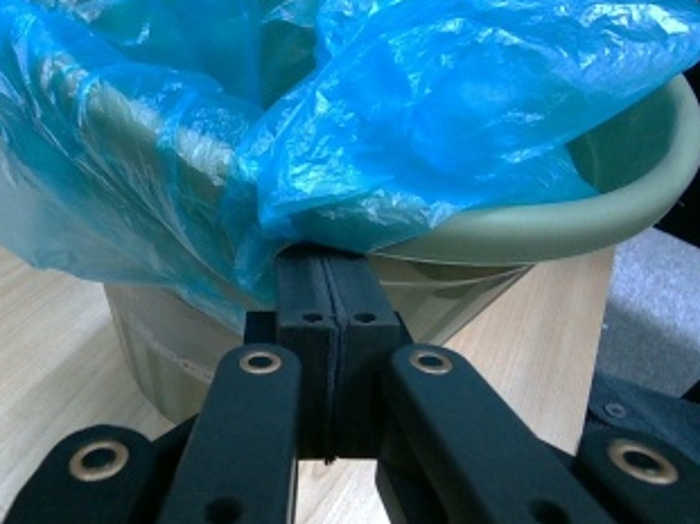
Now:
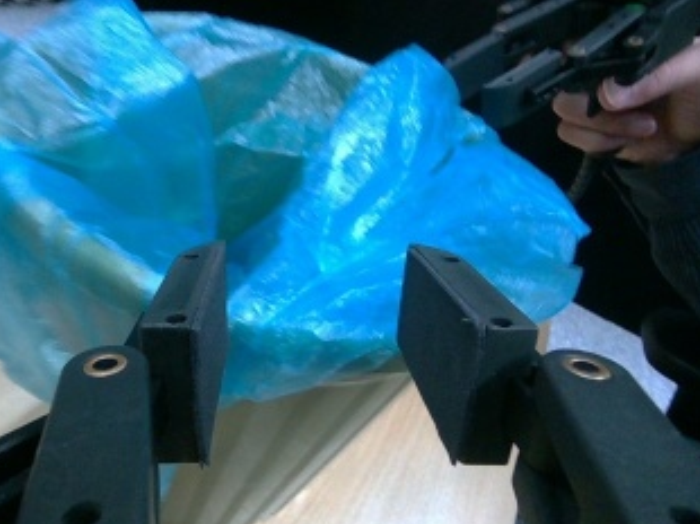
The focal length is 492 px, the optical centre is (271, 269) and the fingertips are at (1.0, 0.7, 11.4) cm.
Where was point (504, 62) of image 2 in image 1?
out of view
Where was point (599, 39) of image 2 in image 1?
out of view
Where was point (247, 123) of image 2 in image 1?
[293, 0]
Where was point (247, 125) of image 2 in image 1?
[294, 2]
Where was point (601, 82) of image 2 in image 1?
out of view
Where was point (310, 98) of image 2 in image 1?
out of view
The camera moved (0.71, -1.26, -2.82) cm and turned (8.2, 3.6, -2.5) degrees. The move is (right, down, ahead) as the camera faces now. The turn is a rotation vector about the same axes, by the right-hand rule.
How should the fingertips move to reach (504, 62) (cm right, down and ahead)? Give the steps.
Match in image 1: out of view, so can't triangulate
Depth ≈ 26.8 cm
Right of the camera ≈ 12.8 cm
Down from the camera ≈ -11.4 cm
Offset = (right, down, depth) - fingertips = (12.8, -11.4, 26.8) - (1.0, 0.7, 11.4) = (11.8, -12.1, 15.4) cm
Would closing now pinch that exact spot? no
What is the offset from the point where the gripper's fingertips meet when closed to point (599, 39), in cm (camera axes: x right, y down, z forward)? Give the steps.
Match in image 1: out of view, so can't triangulate
Depth ≈ 23.5 cm
Right of the camera ≈ 15.9 cm
Down from the camera ≈ -11.1 cm
Offset = (right, down, depth) - fingertips = (15.9, -11.1, 23.5) - (1.0, 0.7, 11.4) = (14.9, -11.8, 12.1) cm
Would closing now pinch that exact spot? no
